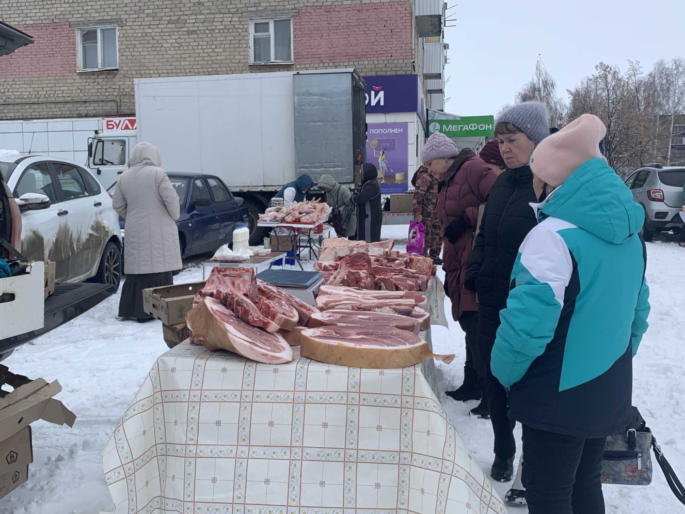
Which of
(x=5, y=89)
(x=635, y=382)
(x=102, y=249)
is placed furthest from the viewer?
(x=5, y=89)

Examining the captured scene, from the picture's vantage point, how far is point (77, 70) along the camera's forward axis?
19.5 meters

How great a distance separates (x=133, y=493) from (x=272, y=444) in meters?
0.55

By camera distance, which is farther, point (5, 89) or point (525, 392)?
point (5, 89)

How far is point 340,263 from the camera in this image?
4.87 meters

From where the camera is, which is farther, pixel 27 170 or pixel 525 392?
pixel 27 170

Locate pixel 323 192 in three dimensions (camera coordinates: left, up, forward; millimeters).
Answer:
(333, 1106, 11739)

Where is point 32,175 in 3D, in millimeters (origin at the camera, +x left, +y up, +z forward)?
(3457, 901, 7467)

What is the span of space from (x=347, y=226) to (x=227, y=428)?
9.65m

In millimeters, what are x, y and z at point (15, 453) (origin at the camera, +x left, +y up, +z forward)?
(1667, -1001, 3437)

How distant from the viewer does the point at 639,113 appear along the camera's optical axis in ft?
112

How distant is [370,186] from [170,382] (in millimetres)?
8845

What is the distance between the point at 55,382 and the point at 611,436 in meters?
2.85

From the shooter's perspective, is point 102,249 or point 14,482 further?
point 102,249

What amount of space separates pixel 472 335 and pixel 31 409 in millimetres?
2751

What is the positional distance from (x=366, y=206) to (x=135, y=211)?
5.03 m

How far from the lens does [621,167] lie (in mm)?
34206

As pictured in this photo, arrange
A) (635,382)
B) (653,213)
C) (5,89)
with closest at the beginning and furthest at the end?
(635,382), (653,213), (5,89)

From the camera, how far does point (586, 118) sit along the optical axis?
108 inches

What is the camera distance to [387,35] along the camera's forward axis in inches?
743

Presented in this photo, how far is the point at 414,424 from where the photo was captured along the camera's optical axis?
2498 millimetres

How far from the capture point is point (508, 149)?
3604mm

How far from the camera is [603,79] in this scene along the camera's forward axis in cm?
3555
